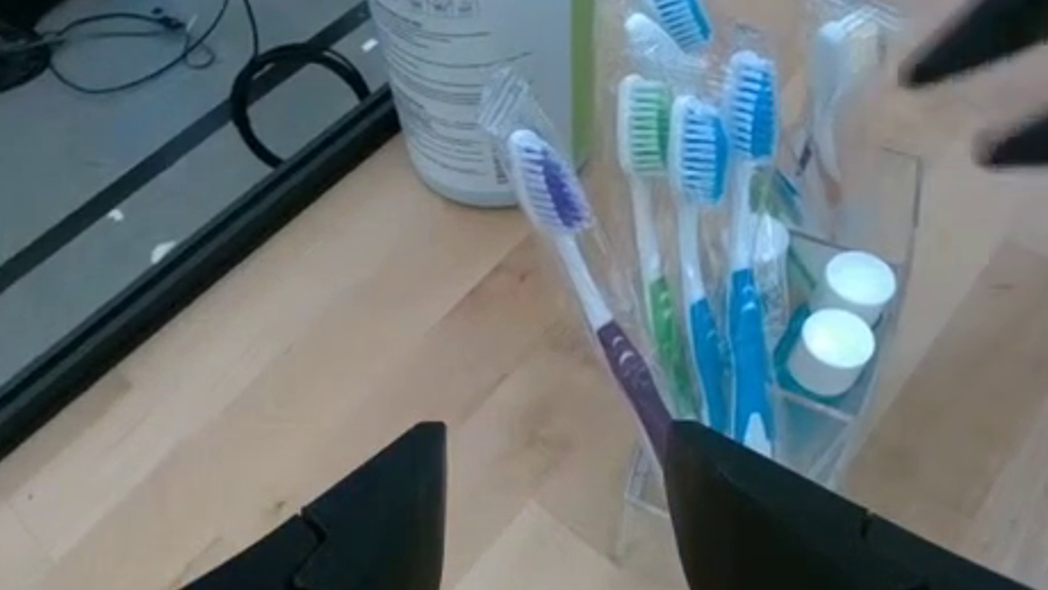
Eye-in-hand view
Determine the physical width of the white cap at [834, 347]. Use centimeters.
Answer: 2.0
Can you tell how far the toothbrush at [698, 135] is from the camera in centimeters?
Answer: 20.8
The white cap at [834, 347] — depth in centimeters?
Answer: 23.3
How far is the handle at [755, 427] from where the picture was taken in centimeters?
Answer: 24.2
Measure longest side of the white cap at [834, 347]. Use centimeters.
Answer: 2.9
